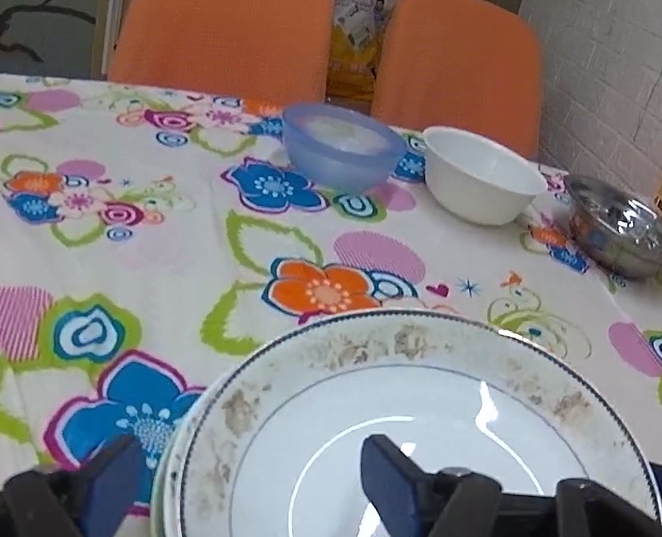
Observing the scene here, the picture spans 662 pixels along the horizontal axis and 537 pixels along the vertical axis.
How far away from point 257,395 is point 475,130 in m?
0.97

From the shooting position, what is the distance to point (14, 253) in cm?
27.3

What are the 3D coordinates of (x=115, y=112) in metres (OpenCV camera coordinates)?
(-0.185, -0.141, 0.456)

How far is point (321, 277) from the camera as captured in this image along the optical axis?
334mm

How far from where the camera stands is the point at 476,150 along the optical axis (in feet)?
1.65

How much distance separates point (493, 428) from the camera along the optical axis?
0.22 m

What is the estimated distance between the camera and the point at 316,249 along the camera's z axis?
1.173 ft

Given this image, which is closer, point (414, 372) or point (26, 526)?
point (26, 526)

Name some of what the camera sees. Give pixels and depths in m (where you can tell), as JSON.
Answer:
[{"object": "floral tablecloth", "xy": [109, 230], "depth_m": 0.315}, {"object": "white bowl", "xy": [481, 173]}]

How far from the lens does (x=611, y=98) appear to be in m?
1.05

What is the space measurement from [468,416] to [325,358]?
66mm

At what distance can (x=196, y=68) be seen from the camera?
89.1 cm

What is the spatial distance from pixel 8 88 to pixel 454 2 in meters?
0.83

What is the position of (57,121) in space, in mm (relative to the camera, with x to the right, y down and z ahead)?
(-223, -126, 418)

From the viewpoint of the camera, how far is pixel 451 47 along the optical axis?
3.283ft

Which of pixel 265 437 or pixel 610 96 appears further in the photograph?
pixel 610 96

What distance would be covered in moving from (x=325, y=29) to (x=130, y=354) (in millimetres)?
798

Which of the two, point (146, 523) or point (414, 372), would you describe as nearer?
point (146, 523)
